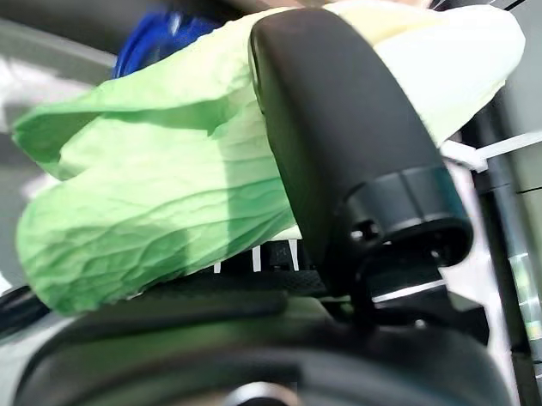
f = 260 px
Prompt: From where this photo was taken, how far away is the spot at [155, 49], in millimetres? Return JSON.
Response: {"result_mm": 366}

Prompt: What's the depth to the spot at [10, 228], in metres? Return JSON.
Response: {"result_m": 0.453}

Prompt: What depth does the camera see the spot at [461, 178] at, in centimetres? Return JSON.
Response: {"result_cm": 123.5}

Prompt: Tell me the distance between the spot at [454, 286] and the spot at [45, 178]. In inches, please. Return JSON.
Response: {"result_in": 54.6}

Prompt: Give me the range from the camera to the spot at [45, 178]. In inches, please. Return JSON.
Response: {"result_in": 19.3}

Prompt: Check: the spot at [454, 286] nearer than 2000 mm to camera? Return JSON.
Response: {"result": true}

